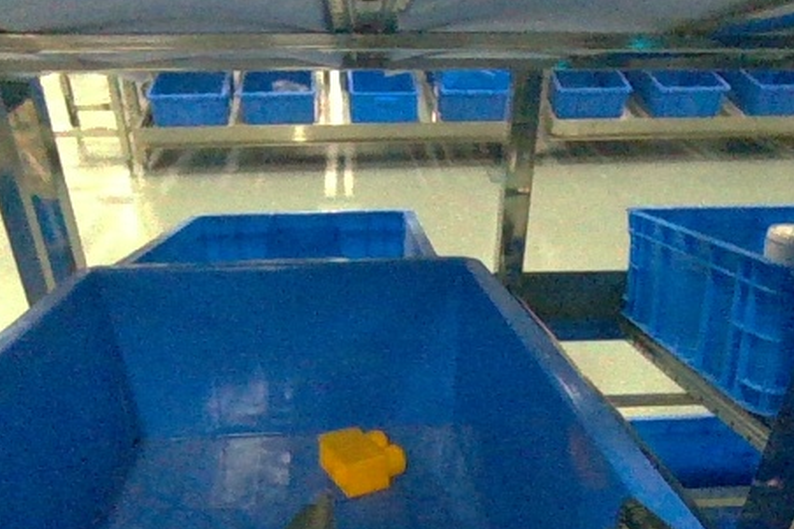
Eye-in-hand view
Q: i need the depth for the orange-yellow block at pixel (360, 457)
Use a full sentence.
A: The distance from the camera to the orange-yellow block at pixel (360, 457) is 587 mm.
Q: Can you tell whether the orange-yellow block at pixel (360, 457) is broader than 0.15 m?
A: No
